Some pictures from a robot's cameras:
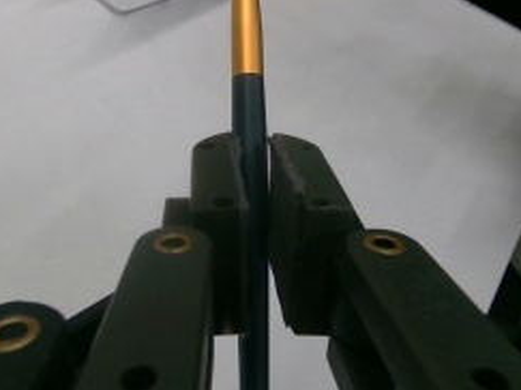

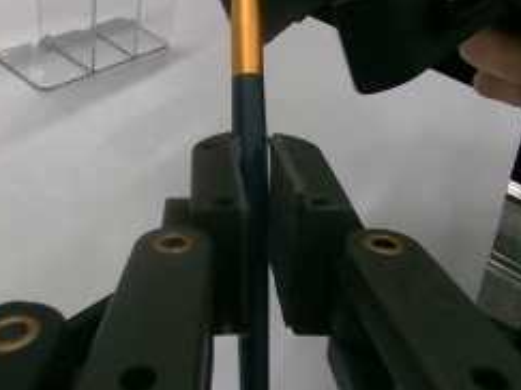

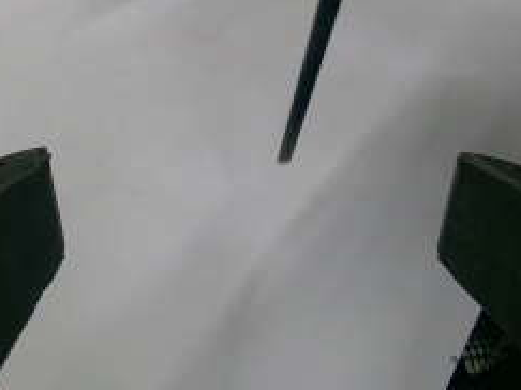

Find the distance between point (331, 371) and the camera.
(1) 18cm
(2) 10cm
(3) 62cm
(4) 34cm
(1) 18cm
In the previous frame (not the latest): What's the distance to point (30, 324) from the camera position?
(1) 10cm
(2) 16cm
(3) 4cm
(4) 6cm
(4) 6cm
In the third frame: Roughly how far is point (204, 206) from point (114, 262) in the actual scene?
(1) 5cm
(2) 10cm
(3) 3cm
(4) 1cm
(1) 5cm
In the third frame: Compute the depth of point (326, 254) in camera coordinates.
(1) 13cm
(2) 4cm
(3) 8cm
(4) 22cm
(4) 22cm
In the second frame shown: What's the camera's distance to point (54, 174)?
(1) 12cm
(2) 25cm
(2) 25cm
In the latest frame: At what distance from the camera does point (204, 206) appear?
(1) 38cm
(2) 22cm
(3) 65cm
(2) 22cm
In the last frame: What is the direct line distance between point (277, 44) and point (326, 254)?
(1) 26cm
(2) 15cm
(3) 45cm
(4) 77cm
(2) 15cm
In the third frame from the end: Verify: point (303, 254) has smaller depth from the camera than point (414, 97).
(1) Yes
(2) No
(1) Yes
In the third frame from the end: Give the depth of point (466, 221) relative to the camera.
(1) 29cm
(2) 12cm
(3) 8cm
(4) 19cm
(1) 29cm
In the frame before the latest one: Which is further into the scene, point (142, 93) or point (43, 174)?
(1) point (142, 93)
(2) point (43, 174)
(1) point (142, 93)
